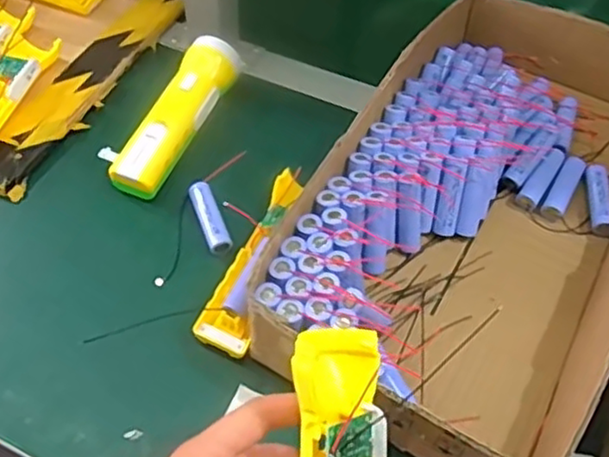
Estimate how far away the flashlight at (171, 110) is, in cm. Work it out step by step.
Edges: (226, 41), (125, 192)
True size ≈ 16.7 cm
Apparent size = sqrt((226 - 125)^2 + (192 - 41)^2) = 182 px
Focal length ≈ 660 px
Distance from the camera = focal length * true size / apparent size = 660 * 16.7 / 182 = 60.6 cm
